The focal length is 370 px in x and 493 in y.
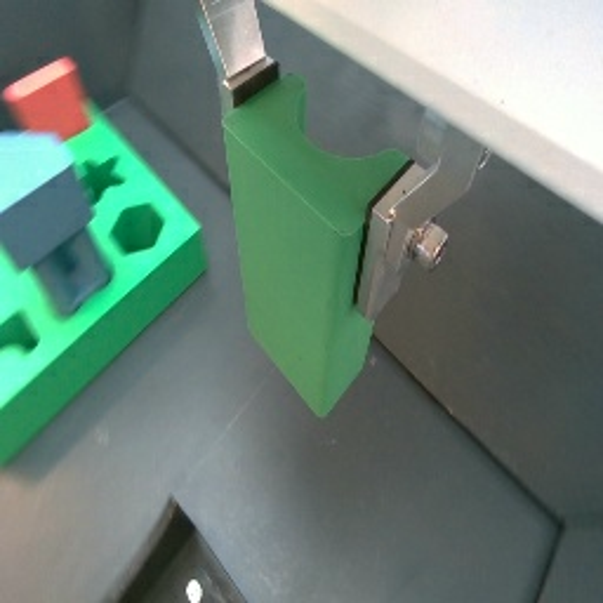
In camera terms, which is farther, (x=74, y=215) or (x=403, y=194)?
(x=74, y=215)

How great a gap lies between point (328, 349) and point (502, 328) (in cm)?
23.2

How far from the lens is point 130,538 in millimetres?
291

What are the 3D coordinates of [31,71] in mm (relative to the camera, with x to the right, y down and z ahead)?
(-320, -210, 444)

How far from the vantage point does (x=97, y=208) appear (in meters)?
0.37

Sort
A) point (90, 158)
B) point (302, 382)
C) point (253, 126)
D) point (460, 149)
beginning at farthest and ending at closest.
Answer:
point (90, 158) → point (302, 382) → point (253, 126) → point (460, 149)

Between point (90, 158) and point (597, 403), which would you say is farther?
point (90, 158)

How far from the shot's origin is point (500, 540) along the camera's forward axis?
30.0cm

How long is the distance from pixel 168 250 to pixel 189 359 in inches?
3.20

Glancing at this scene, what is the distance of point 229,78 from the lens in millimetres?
131

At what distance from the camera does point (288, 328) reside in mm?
163

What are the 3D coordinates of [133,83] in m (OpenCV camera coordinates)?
(-0.232, -0.236, 0.525)

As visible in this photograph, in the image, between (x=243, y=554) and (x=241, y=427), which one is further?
(x=241, y=427)

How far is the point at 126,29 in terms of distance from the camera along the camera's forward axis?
0.50m

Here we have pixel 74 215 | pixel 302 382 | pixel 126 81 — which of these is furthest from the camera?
pixel 126 81

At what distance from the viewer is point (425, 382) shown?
1.136 ft

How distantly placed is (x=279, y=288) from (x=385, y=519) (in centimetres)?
22.3

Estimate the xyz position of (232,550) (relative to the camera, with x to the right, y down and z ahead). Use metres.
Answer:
(-0.050, 0.148, 0.290)

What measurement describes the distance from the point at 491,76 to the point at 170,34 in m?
0.52

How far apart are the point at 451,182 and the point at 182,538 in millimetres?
268

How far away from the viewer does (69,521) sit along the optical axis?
11.60 inches

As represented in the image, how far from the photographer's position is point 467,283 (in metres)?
0.32

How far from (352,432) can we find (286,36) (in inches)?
12.55
